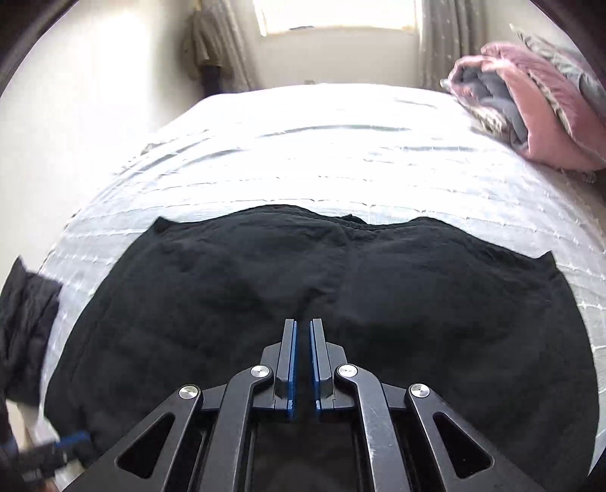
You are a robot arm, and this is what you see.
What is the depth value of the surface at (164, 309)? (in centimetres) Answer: Its depth is about 18.4 centimetres.
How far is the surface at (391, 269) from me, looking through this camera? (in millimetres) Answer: About 185 millimetres from the camera.
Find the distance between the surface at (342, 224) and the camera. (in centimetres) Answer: 24.8 centimetres, roughly.
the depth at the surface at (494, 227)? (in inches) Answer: 9.2 inches from the camera.
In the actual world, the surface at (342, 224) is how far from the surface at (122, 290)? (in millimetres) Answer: 264 millimetres
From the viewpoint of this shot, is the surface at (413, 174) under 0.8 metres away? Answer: Yep.
